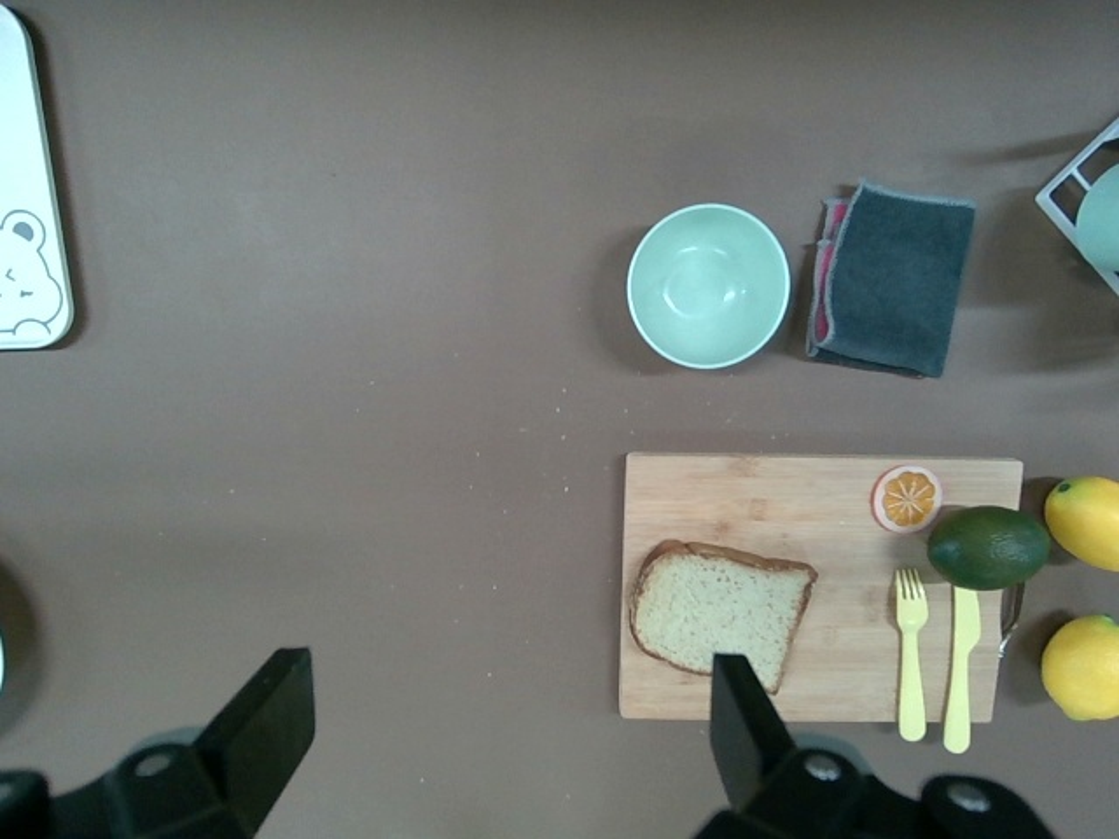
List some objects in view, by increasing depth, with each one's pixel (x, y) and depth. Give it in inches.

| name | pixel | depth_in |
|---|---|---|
| folded dark teal cloth | [887, 277] | 20.8 |
| white dish rack | [1063, 194] | 20.8 |
| mint green bowl | [708, 287] | 21.1 |
| orange slice | [906, 499] | 21.8 |
| white bear tray | [35, 296] | 21.9 |
| bread slice | [689, 603] | 22.0 |
| yellow fork | [911, 607] | 22.1 |
| yellow knife | [966, 609] | 22.4 |
| wooden cutting board | [843, 661] | 23.0 |

